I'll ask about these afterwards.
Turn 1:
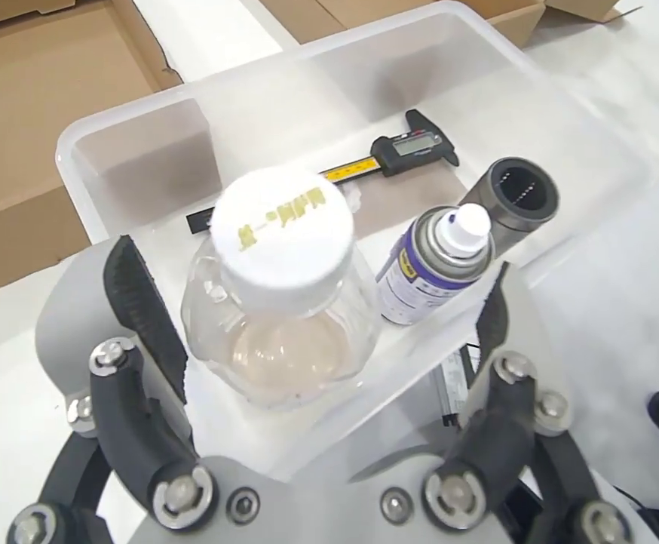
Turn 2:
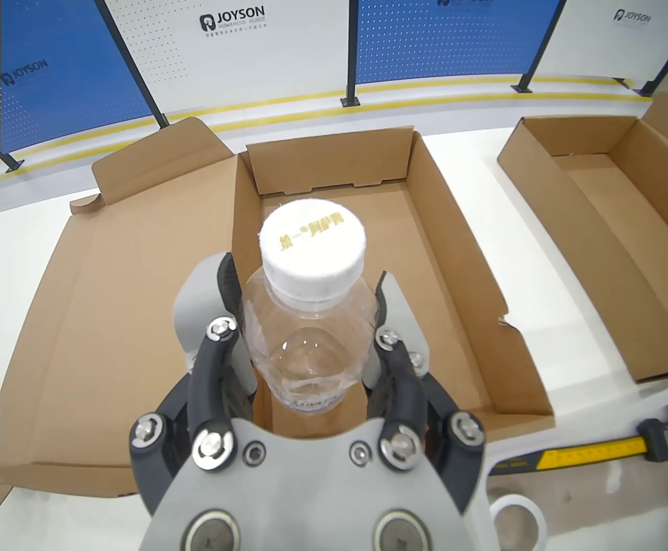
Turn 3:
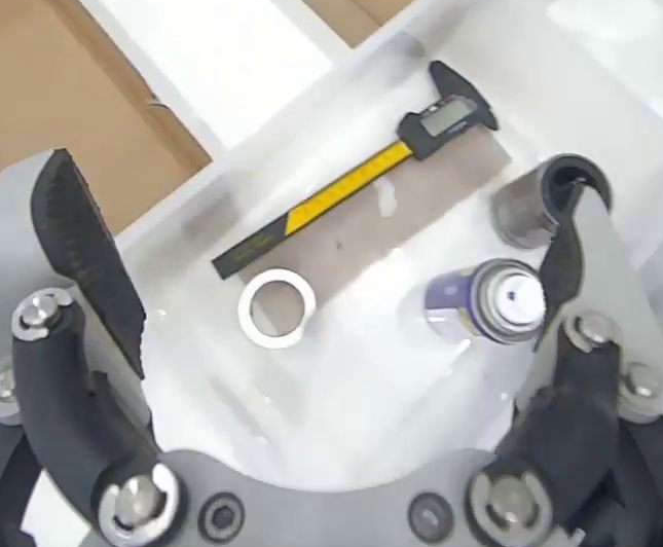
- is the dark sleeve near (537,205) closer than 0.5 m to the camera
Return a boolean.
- true
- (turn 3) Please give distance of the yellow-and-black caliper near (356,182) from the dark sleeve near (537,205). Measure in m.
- approx. 0.123 m
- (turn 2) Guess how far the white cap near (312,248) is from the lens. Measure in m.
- approx. 0.081 m
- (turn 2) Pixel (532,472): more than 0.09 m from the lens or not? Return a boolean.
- true
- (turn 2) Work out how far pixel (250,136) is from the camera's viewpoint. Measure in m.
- approx. 1.819 m
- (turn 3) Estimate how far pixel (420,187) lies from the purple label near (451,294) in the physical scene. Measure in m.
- approx. 0.102 m
